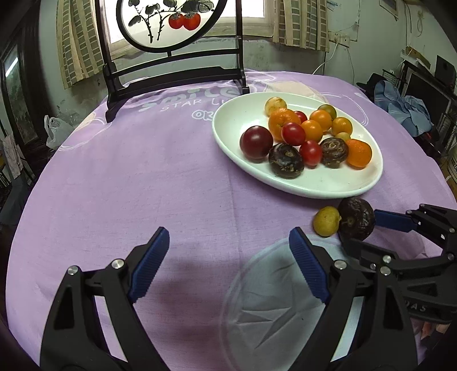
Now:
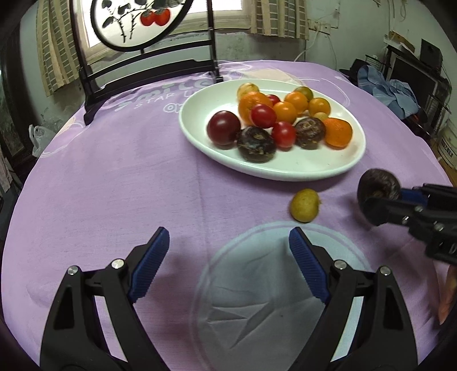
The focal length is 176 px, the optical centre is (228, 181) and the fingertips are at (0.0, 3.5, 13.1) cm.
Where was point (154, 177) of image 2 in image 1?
[184, 184]
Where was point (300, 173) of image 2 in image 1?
[324, 192]
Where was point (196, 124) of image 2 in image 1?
[227, 134]
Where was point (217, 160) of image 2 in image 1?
[250, 173]
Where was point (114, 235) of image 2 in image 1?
[140, 239]
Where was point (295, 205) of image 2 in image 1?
[317, 221]
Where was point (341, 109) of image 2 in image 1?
[363, 130]
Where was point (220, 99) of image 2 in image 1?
[248, 111]
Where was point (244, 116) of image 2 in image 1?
[274, 131]
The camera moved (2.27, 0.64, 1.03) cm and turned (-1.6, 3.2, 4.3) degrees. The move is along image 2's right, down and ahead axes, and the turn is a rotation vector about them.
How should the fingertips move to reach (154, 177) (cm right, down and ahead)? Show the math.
Same point in image 1: (184, 184)
Lens distortion: too large to triangulate
Depth ≈ 18.1 cm
Right of the camera ≈ -8.1 cm
Down from the camera ≈ -0.4 cm
Offset = (right, down, depth) - fingertips = (-8.1, -0.4, 18.1) - (0.0, 3.5, 13.1) = (-8.1, -3.9, 5.0) cm
Between the fingers? no
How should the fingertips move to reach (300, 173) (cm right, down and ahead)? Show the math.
Same point in image 1: (324, 192)
Lens distortion: too large to triangulate
Depth ≈ 13.2 cm
Right of the camera ≈ 5.7 cm
Down from the camera ≈ -0.6 cm
Offset = (right, down, depth) - fingertips = (5.7, -0.6, 13.2) - (0.0, 3.5, 13.1) = (5.7, -4.1, 0.1) cm
Between the fingers? no
